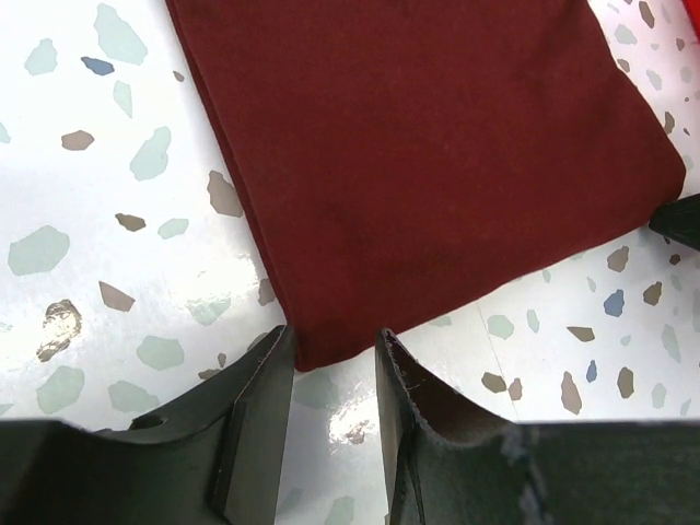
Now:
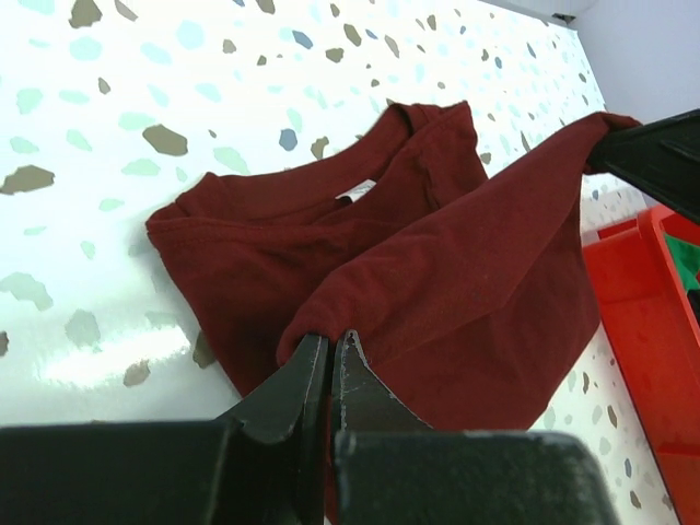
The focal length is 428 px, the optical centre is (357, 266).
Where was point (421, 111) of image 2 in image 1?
out of view
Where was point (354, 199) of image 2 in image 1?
out of view
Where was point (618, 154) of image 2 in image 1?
moved
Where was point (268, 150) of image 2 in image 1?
out of view
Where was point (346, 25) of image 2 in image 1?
out of view
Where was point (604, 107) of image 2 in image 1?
out of view
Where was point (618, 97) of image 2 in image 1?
out of view
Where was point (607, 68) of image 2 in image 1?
out of view
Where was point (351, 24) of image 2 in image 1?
out of view
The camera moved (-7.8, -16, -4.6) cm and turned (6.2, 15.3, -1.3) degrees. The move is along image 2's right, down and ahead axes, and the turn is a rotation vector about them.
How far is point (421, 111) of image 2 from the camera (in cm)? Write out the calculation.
In image 1: out of view, so can't triangulate
Depth by eye: about 32.4 cm
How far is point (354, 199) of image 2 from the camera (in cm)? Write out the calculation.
In image 1: out of view, so can't triangulate
Depth by eye: about 26.5 cm
